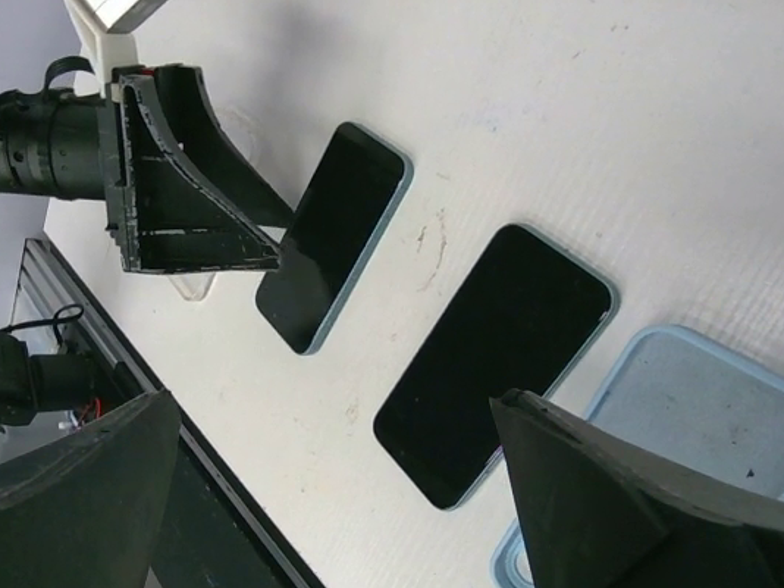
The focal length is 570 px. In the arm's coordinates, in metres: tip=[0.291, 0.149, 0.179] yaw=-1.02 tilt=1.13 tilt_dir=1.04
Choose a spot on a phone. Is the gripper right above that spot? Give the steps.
Phone: at (526, 310)
Going straight down, the gripper lands at: (583, 383)
Error right in the picture: about -0.025 m
Error up in the picture: about 0.033 m
Picture right, in the arm's axes = (cos(yaw), sin(yaw)) = (cos(-1.02), sin(-1.02)) = (0.523, -0.852)
Picture up, in the arm's axes = (-sin(yaw), cos(yaw)) = (0.852, 0.523)
Move = error right * picture right + error up * picture up = -0.025 * (0.523, -0.852) + 0.033 * (0.852, 0.523) = (0.015, 0.039) m
Target = tip + move = (0.291, 0.149) + (0.015, 0.039) = (0.306, 0.188) m
Distance to move = sqrt(0.015^2 + 0.039^2) = 0.042 m
Lined up (within 0.02 m)? 0.042 >= 0.02, so no
